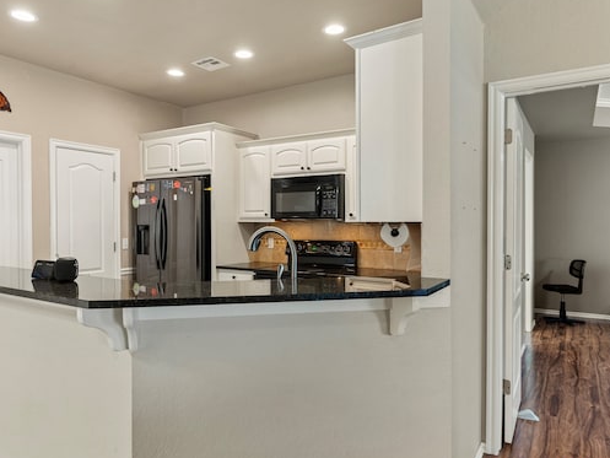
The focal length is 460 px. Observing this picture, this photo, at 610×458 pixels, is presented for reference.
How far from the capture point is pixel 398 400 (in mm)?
1925

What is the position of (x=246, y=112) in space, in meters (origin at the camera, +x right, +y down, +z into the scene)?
(-0.61, -1.20, 4.69)

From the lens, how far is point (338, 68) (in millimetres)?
3886

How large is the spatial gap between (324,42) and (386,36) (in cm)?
106

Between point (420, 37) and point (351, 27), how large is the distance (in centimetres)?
94

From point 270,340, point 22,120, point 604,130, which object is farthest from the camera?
point 604,130

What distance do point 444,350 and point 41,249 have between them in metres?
3.34

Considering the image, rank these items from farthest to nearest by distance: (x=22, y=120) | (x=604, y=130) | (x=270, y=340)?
(x=604, y=130) > (x=22, y=120) > (x=270, y=340)

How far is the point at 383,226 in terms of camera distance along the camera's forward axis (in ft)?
12.8

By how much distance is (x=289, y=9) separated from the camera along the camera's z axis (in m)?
2.81

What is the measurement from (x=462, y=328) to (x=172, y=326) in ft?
4.42

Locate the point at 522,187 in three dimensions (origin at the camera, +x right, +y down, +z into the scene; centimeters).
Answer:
(155, -30, 337)

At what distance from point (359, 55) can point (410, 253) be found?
1.80 metres

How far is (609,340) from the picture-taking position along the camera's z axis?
5.23m

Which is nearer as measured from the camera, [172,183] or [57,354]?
[57,354]

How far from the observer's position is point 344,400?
1.84 m

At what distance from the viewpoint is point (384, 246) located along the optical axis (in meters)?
3.95

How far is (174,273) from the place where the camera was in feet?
14.1

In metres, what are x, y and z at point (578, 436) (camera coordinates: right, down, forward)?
(1.66, 1.26, 2.87)

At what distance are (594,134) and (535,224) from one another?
139 cm

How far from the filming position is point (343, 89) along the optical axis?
4091 mm

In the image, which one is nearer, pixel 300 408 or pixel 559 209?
pixel 300 408

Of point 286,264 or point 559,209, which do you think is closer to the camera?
point 286,264
